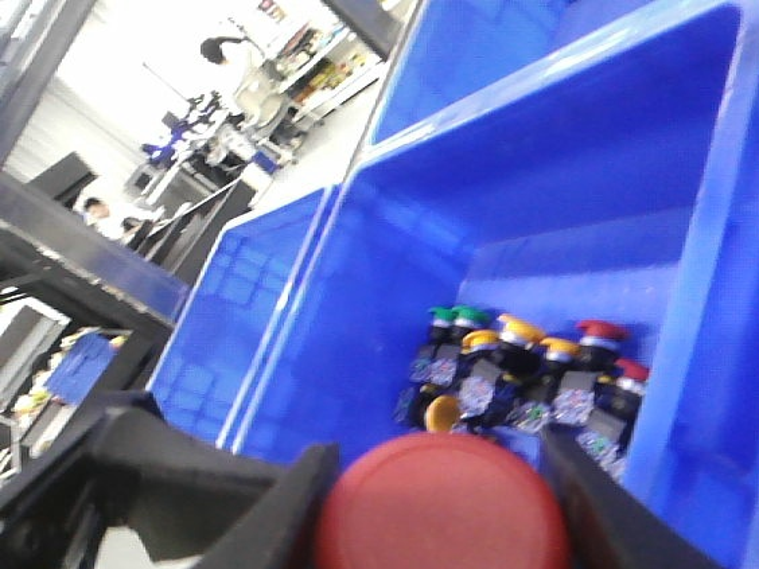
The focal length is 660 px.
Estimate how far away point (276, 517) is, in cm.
8.7
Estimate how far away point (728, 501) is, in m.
0.252
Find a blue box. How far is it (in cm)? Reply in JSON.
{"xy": [403, 242], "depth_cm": 66.2}
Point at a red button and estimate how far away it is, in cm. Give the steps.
Position in the image: (443, 541)
Edges: (315, 538), (567, 538)
Size in pixels = 567 - 315 = 252 px
Actual size ~ 3.5 cm
Depth = focal length * actual size / size in pixels = 660 * 3.5 / 252 = 9.2 cm
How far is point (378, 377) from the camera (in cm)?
64.3
